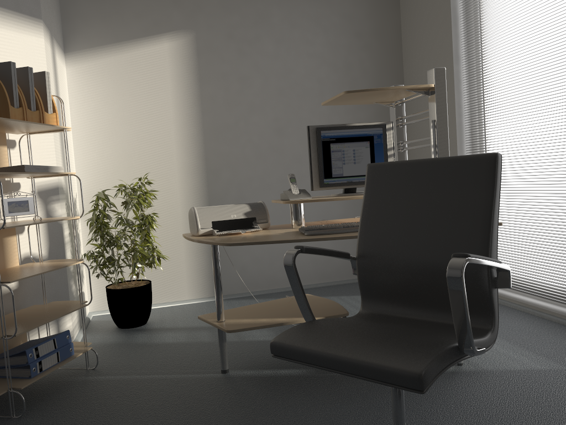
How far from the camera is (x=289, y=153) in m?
4.44

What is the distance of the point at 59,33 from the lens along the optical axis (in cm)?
380

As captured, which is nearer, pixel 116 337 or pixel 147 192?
pixel 116 337

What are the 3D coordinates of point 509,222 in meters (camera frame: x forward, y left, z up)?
(3.71, -1.72, -0.07)

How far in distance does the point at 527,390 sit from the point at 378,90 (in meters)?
1.65

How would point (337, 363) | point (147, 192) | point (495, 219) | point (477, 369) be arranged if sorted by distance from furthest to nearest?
point (147, 192) → point (477, 369) → point (495, 219) → point (337, 363)

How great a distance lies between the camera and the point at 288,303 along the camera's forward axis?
2892 millimetres

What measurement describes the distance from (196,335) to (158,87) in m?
2.10

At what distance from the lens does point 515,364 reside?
8.10ft

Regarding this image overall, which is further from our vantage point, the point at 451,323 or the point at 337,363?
the point at 451,323

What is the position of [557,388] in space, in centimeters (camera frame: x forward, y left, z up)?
(218, -122, -78)

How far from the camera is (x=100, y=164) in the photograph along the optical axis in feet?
13.2

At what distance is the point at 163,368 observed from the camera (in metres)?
2.75

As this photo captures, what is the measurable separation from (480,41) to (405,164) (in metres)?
2.48

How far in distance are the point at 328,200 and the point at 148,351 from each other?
1485 mm

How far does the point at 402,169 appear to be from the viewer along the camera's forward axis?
1.77 metres

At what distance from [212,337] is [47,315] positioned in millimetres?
1064

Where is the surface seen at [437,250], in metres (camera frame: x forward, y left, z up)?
(1.61, -0.51, -0.12)

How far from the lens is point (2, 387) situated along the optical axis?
89.9 inches

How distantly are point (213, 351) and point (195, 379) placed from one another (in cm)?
42

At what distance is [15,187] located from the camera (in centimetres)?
286

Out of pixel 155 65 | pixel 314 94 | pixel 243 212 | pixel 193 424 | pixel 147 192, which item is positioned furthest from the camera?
pixel 314 94

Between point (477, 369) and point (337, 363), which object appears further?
point (477, 369)
